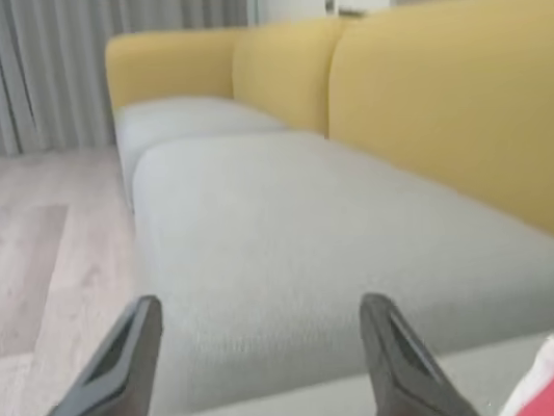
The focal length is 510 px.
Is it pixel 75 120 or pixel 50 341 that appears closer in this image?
pixel 50 341

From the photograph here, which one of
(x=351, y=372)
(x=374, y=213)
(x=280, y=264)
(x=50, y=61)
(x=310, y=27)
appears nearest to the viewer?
(x=351, y=372)

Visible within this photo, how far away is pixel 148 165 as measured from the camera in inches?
49.22

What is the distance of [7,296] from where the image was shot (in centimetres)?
130.1

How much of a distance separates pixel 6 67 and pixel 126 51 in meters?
1.036

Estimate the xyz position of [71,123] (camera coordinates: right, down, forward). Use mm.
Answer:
(-1313, -538, 3281)

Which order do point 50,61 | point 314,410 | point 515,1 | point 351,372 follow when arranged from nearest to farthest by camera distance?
point 314,410
point 351,372
point 515,1
point 50,61

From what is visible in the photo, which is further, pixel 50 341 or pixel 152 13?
pixel 152 13

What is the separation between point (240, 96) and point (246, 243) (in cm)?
191.9

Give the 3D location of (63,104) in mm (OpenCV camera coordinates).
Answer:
(-1340, -648, 3243)

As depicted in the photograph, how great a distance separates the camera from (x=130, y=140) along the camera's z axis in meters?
1.718

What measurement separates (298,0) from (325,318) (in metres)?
2.297

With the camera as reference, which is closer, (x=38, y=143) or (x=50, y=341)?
(x=50, y=341)

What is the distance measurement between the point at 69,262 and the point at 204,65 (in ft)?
4.649

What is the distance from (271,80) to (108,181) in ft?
3.149

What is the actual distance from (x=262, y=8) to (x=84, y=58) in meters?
1.132

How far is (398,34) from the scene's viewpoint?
3.991ft

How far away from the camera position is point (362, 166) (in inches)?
41.43

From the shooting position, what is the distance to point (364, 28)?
140.4 centimetres

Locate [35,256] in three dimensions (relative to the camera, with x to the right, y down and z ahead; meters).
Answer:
(-0.759, 0.151, 1.566)

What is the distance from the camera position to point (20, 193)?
2.277 metres

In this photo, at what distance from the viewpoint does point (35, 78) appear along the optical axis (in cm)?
315.6

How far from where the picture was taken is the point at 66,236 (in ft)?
5.655
